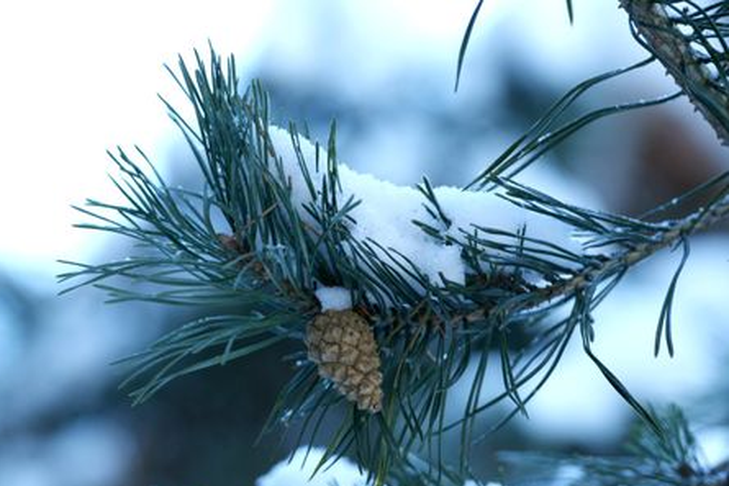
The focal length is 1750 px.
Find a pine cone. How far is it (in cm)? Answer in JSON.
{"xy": [348, 355], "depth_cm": 70.7}
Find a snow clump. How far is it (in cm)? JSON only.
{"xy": [410, 208], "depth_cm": 74.0}
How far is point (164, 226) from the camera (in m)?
0.726
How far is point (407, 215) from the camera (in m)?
0.738
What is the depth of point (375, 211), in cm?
72.9
